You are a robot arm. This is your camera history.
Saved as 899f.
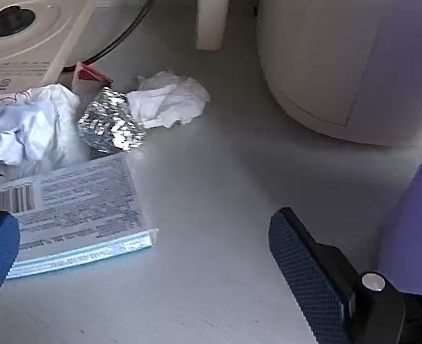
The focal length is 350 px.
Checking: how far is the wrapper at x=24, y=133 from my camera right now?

19.7 centimetres.

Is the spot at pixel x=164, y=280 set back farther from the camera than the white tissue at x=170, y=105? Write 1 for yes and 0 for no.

0

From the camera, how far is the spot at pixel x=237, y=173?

25.0 centimetres.

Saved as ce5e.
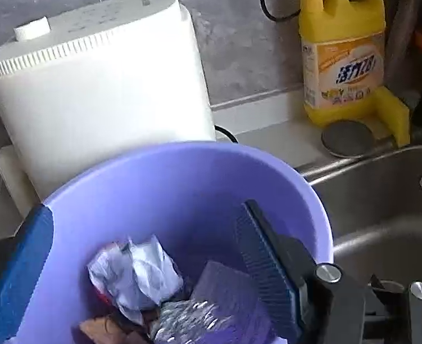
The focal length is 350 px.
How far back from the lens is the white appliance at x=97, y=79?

24.5 centimetres.

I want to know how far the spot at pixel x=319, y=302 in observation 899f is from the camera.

8.5 centimetres.

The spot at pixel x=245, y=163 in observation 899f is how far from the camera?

25.5 centimetres.

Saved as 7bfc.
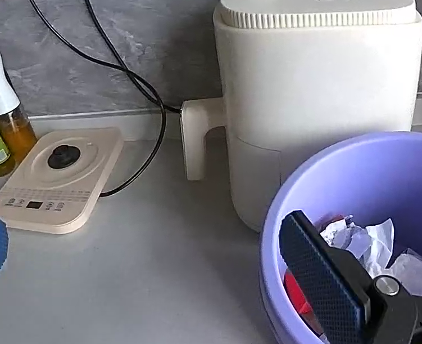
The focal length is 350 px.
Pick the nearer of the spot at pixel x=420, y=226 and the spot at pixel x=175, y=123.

The spot at pixel x=420, y=226.

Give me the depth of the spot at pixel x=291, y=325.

15.8 centimetres.

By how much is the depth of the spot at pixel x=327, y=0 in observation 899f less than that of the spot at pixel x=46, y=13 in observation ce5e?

21.4 centimetres.

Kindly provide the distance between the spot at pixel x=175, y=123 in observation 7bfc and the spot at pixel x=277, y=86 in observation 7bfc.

31.2 centimetres.

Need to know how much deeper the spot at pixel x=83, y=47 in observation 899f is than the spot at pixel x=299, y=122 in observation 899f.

5.9 centimetres.

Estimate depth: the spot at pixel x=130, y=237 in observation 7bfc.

42.4 centimetres.

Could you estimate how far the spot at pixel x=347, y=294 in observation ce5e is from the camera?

7.6 centimetres.

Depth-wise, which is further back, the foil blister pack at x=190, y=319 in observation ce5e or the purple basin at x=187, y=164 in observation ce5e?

The purple basin.

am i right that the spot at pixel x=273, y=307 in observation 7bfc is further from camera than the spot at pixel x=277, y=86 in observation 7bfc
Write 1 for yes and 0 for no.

0

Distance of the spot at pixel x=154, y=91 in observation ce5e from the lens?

26.6 centimetres.

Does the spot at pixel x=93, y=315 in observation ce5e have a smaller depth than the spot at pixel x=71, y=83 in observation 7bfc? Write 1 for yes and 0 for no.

1

